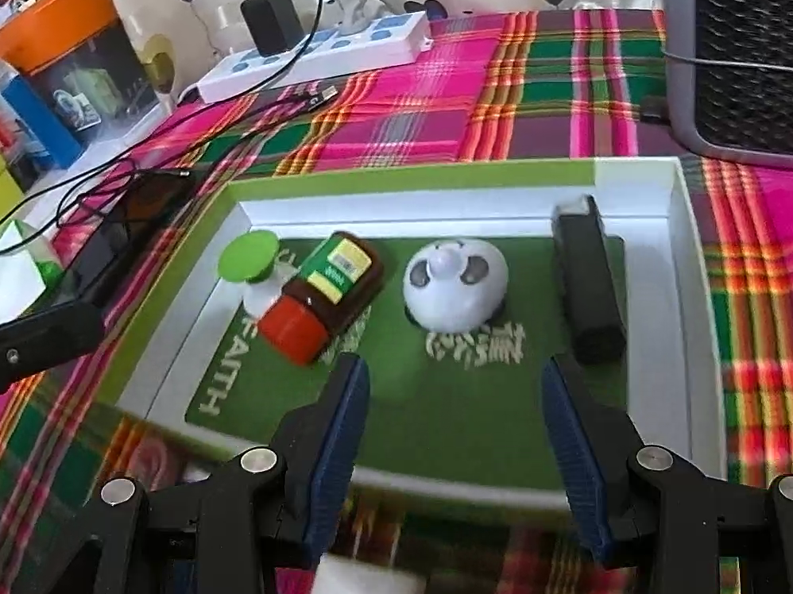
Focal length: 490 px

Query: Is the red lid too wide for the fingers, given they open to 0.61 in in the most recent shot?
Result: yes
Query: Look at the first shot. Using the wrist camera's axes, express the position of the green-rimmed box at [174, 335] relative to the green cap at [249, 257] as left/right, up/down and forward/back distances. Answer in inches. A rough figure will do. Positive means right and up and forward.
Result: [-2, -2, +0]
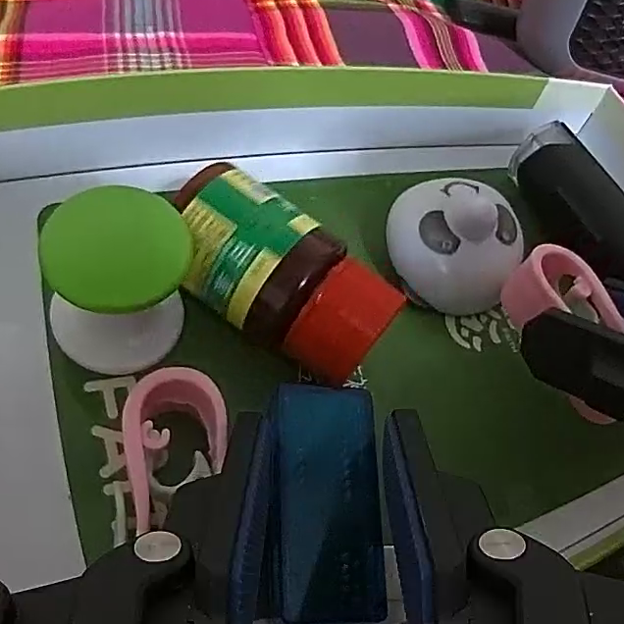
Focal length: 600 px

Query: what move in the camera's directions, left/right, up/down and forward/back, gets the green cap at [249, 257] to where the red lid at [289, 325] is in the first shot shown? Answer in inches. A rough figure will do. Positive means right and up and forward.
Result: [+1, -1, -1]
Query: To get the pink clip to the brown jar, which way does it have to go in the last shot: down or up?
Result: up
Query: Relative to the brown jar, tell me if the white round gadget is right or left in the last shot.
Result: right
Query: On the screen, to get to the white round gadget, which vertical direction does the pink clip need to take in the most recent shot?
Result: up
